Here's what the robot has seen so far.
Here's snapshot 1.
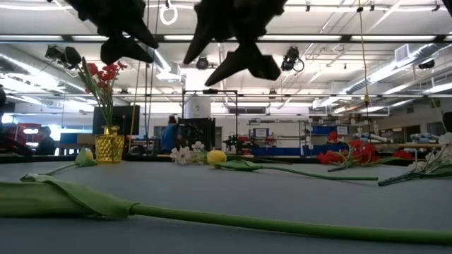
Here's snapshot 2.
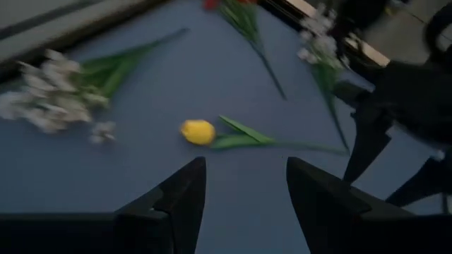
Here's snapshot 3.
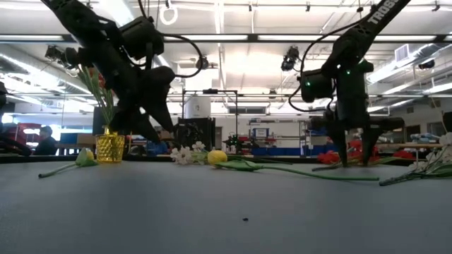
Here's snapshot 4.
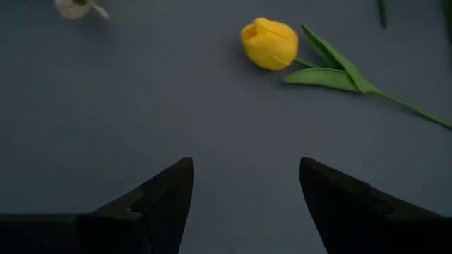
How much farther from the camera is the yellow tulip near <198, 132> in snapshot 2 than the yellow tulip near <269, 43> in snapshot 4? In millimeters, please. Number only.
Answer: 163
